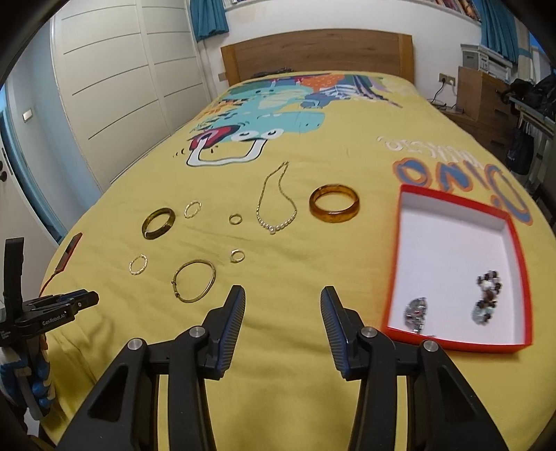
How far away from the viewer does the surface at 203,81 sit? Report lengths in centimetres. 151.4 cm
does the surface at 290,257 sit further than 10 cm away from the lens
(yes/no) yes
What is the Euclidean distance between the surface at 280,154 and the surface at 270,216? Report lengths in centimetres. 19.8 cm
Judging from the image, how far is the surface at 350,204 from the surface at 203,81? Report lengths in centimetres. 204.3 cm
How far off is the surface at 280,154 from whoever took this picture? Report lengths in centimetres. 44.4 cm
